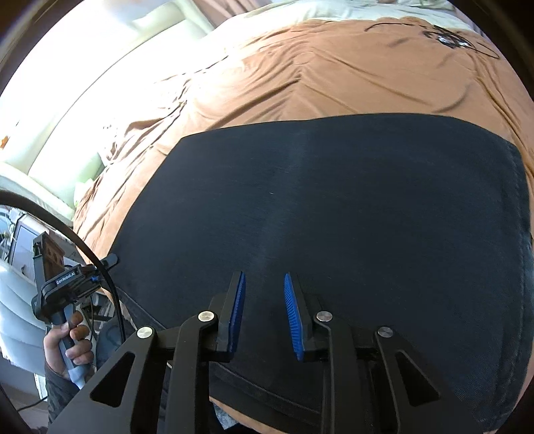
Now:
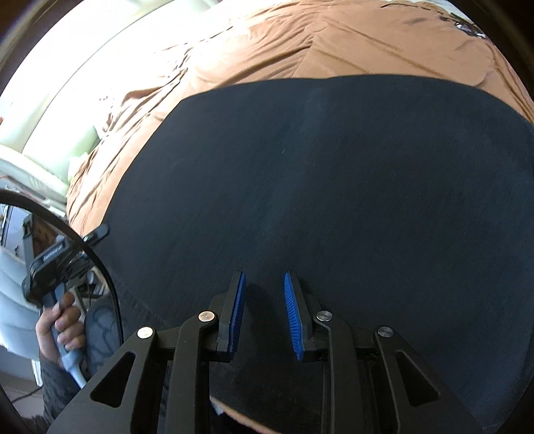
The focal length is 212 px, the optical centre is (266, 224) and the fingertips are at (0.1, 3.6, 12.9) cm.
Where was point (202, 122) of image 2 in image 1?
[202, 163]
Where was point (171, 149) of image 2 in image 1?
[176, 186]
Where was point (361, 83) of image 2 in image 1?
[342, 122]
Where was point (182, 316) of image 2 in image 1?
[183, 319]
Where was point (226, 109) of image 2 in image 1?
[223, 152]
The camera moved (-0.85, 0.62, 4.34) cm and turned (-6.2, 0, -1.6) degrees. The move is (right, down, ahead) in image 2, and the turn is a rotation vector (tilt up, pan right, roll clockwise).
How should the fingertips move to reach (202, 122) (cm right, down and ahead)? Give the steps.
Same point in image 1: (202, 163)
Lens distortion: too large to triangulate
Estimated depth ≈ 23.2 cm
Right of the camera ≈ -8.0 cm
Down from the camera ≈ -12.6 cm
From the fingertips = (right, down, depth) − fingertips = (-8.0, -12.6, 23.2) − (0.1, 3.6, 12.9) = (-8.1, -16.2, 10.3) cm
Between the fingers? no
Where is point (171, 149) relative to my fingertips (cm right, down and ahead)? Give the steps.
Same point in image 1: (176, 186)
Lens distortion: too large to triangulate
Estimated depth ≈ 23.6 cm
Right of the camera ≈ -12.0 cm
Down from the camera ≈ -9.5 cm
From the fingertips = (right, down, depth) − fingertips = (-12.0, -9.5, 23.6) − (0.1, 3.6, 12.9) = (-12.1, -13.1, 10.7) cm
Between the fingers? no
